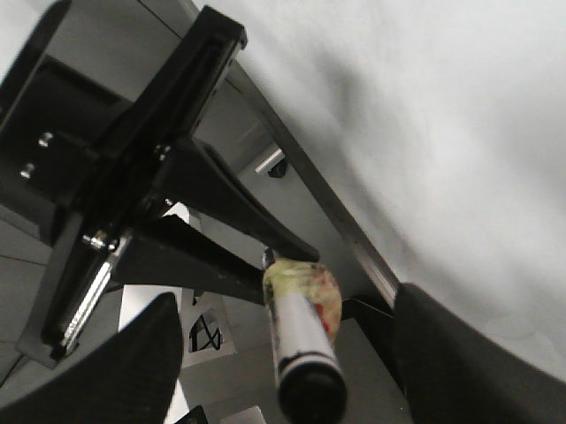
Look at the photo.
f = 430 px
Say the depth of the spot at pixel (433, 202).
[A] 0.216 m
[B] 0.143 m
A
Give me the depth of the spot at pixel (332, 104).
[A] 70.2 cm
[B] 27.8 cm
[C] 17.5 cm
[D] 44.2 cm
B
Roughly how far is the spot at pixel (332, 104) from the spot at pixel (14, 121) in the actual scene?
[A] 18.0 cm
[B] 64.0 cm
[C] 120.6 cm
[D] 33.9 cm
A
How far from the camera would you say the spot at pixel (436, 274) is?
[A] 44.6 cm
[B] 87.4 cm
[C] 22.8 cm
C
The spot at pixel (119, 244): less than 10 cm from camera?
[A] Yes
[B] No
B
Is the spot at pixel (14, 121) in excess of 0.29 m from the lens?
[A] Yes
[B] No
B
